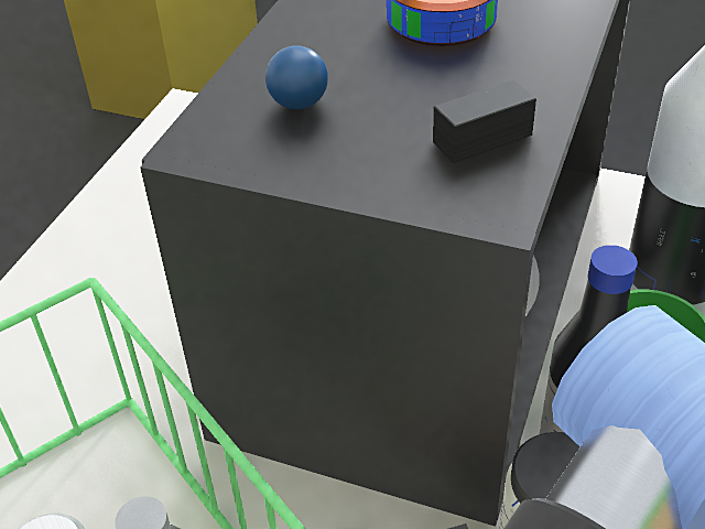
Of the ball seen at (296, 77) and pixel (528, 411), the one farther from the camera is pixel (528, 411).
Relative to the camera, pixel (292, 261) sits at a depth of 24.9 inches.
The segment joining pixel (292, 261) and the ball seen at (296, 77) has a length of 4.8 inches.
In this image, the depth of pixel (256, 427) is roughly 30.8 inches.
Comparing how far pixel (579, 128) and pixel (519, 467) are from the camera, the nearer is pixel (519, 467).
